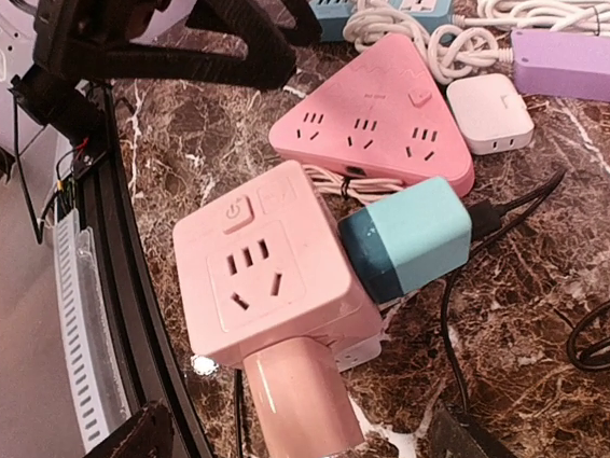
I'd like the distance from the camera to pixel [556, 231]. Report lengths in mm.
194 millimetres
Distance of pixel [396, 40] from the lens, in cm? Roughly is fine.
25 centimetres
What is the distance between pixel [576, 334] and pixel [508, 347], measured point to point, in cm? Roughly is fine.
4 centimetres
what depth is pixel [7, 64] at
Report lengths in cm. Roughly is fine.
31 centimetres
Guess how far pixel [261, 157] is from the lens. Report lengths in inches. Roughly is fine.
12 inches
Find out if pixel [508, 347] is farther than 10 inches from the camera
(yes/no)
No
